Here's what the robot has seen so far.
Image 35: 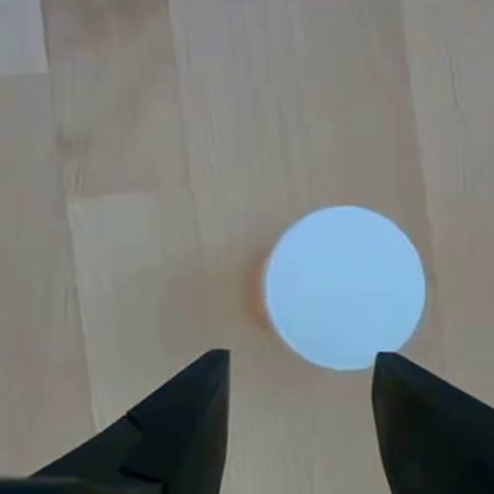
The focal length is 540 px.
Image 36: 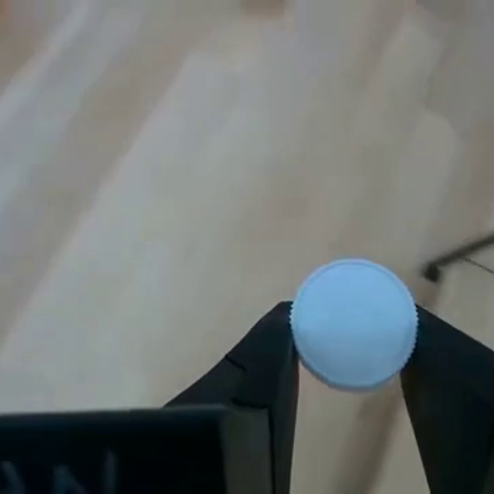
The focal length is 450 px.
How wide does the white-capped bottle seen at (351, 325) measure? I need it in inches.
It's about 1.0 inches across.
